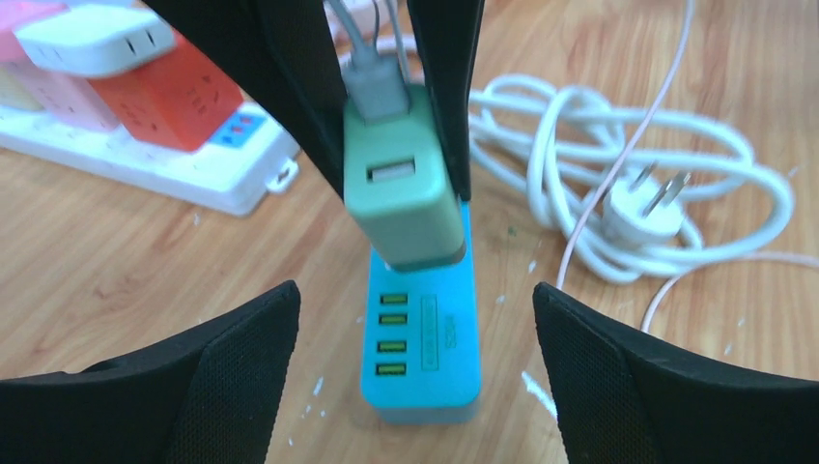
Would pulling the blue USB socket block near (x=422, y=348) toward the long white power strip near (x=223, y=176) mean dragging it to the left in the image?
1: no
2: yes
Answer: 2
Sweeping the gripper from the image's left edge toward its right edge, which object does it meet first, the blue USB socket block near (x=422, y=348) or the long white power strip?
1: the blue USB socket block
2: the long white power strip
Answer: 2
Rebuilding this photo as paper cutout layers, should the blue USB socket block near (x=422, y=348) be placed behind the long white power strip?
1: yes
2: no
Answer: 2
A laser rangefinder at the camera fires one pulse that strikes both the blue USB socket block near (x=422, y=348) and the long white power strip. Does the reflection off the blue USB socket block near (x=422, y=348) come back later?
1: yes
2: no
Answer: 2
